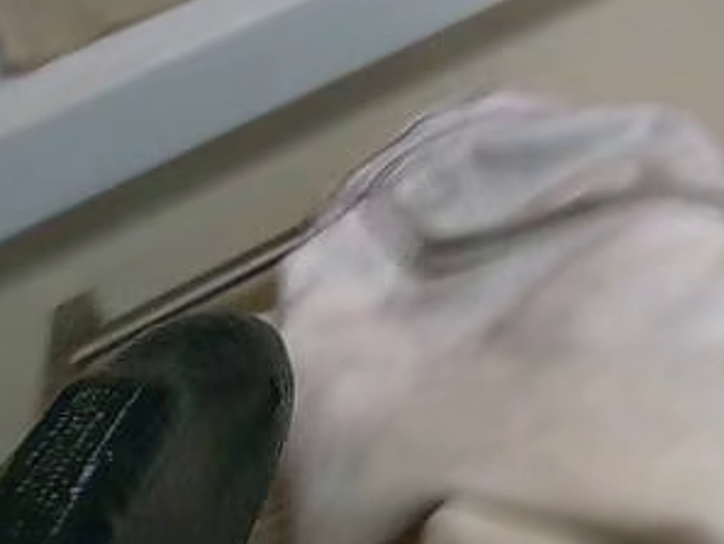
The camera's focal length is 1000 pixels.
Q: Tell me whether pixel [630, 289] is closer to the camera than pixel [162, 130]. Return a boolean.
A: true
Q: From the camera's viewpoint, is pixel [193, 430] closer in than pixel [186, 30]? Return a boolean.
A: true
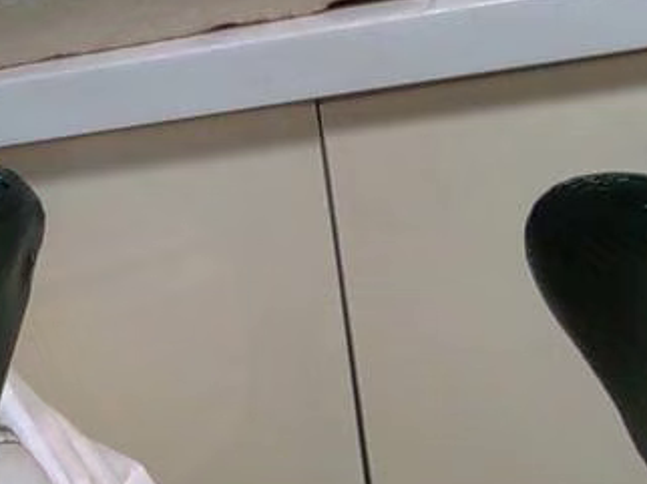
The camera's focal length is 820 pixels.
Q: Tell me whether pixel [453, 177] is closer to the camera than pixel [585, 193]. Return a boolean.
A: false
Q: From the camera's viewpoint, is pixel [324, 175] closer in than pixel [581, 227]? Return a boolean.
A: false
